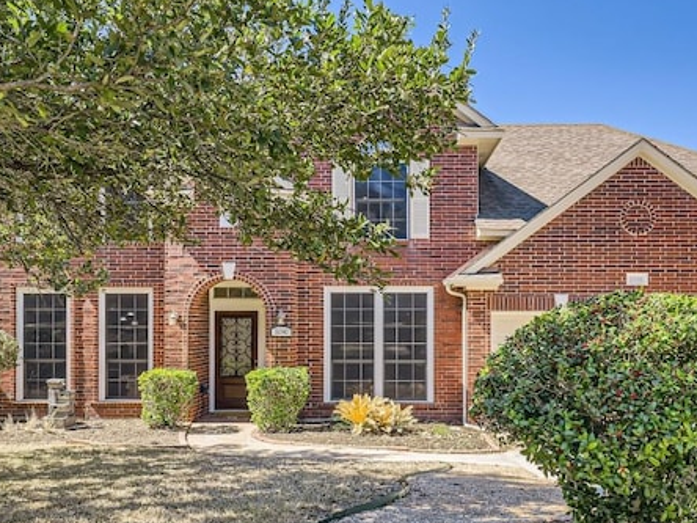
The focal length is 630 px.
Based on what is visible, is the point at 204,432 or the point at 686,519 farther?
the point at 204,432

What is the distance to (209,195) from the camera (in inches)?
226

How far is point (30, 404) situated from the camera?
12.9 m

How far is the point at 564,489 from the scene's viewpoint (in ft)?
14.1

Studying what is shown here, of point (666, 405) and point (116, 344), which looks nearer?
point (666, 405)

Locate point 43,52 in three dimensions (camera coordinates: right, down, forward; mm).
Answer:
(-1617, -1109, 3417)

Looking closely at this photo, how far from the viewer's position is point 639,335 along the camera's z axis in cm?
402

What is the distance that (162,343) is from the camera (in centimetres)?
1279

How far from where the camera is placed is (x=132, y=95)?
3688mm

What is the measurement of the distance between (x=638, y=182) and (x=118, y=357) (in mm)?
10607

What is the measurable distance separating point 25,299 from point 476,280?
29.7ft

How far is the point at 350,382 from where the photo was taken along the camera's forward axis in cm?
1228

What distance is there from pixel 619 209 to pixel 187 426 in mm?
8877

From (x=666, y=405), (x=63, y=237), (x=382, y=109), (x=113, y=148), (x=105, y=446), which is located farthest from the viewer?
(x=105, y=446)

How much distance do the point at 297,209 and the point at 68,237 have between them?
2786 mm

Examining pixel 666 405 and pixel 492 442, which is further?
pixel 492 442

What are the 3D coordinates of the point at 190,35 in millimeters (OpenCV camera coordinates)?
(-924, -1330, 3746)

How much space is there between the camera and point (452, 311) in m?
12.2

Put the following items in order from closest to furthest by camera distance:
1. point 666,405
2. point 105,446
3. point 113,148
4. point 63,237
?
point 666,405 < point 113,148 < point 63,237 < point 105,446

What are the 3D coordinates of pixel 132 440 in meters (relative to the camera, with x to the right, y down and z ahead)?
(-3.59, 2.98, 10.61)

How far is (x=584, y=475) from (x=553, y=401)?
1.61ft

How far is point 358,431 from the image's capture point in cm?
1090

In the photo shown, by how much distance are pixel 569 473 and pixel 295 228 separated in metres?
3.13
